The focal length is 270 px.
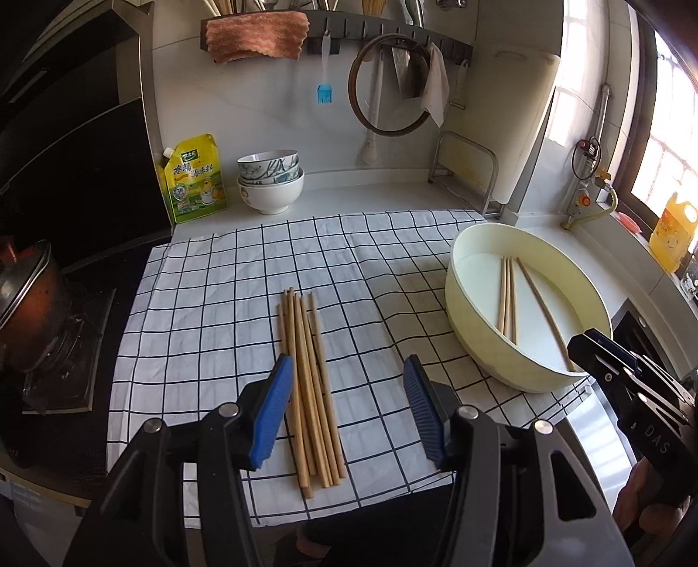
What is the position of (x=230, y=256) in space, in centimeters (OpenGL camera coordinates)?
(-19.5, 6.1, -41.1)

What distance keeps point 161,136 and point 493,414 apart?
737mm

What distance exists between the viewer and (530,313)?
332mm

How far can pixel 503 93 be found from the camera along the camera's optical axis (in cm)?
39.5

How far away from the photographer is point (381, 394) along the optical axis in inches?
10.67

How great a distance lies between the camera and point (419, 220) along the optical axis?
0.503m

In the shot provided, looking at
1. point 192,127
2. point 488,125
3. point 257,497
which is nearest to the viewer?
point 257,497

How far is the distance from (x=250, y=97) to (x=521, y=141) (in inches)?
22.34

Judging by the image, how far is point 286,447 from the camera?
8.86 inches

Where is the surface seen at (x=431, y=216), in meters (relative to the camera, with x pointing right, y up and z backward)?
(0.168, 0.155, -0.508)

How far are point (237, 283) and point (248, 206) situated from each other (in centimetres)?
24.7

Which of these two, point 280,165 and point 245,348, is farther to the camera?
point 280,165

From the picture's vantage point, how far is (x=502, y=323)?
1.025 ft

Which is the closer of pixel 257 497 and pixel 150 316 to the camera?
pixel 257 497

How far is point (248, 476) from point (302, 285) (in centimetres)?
26.2

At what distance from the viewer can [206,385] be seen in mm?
259

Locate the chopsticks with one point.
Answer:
(312,393)

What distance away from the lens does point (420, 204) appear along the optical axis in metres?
0.589
